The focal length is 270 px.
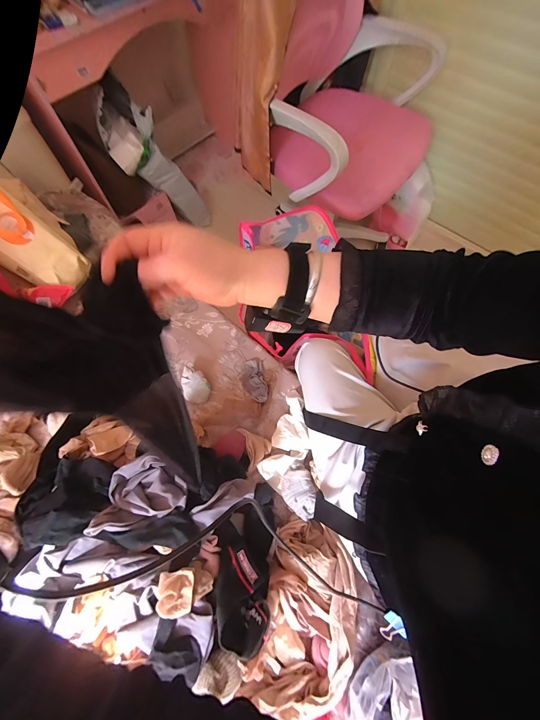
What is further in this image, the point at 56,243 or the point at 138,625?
the point at 56,243

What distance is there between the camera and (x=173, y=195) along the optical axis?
1171 millimetres

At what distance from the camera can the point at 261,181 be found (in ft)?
3.01

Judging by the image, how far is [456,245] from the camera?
119.4 centimetres

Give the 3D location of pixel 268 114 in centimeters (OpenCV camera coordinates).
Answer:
(-0.3, -61.5, 68.7)

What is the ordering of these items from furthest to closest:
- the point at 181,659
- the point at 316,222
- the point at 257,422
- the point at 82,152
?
the point at 82,152
the point at 316,222
the point at 257,422
the point at 181,659

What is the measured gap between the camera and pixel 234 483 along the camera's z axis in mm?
452

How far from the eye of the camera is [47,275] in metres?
0.65

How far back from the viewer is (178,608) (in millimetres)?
365

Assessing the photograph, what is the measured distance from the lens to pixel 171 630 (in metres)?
0.37

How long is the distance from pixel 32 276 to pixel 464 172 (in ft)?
4.53

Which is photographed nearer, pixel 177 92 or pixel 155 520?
pixel 155 520

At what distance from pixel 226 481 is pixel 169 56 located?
5.561 feet

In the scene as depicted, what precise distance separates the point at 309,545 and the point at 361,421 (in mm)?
230

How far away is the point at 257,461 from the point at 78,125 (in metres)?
1.31

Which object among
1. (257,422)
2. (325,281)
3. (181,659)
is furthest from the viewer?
(257,422)

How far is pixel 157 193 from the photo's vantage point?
113.8 cm

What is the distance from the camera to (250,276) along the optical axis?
0.24m

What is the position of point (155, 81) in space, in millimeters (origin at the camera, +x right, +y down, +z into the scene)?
(-517, -1254, 1233)

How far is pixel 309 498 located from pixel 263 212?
4.672 feet

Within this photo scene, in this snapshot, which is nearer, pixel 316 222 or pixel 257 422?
pixel 257 422

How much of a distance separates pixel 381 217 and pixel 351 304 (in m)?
1.07

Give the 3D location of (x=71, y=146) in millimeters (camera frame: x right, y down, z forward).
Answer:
(-617, -661, 849)
